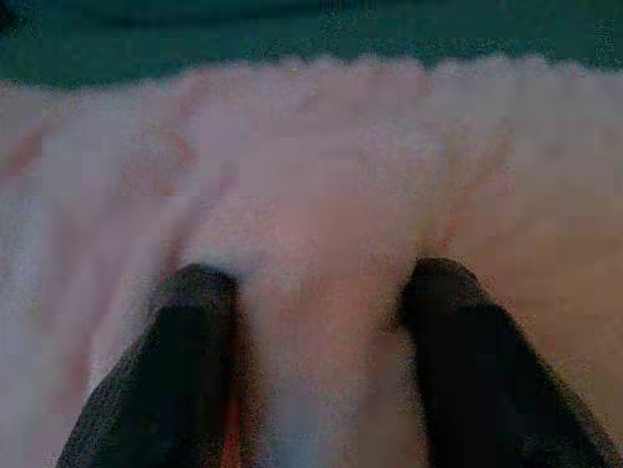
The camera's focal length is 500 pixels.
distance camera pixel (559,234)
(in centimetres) 11.6 centimetres
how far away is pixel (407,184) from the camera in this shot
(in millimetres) 95 millimetres
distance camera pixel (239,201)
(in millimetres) 93 millimetres
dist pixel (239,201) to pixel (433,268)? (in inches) 1.4 inches
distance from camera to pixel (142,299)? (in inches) 3.5 inches
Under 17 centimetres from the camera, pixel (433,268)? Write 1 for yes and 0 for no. 1
